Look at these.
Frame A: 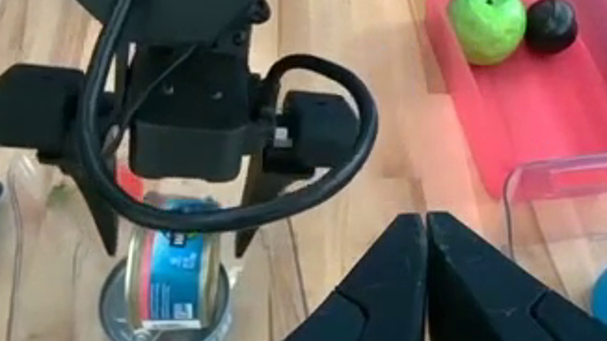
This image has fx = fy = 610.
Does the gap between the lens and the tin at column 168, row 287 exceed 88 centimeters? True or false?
false
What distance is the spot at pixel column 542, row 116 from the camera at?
56 centimeters
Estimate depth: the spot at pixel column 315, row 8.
65 centimeters
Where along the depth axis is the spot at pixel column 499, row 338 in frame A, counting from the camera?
6 centimeters
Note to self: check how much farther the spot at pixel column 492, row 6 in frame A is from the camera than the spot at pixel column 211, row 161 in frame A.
28 centimeters
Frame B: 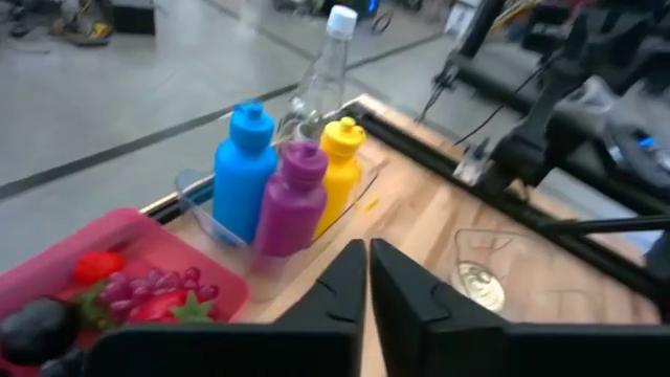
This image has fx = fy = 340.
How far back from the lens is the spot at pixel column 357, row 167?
44 centimeters
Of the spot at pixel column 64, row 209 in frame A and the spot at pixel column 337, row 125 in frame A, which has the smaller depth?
the spot at pixel column 337, row 125 in frame A
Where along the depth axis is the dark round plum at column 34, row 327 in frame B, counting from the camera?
29 centimeters
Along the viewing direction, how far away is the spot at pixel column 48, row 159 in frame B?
156 centimeters
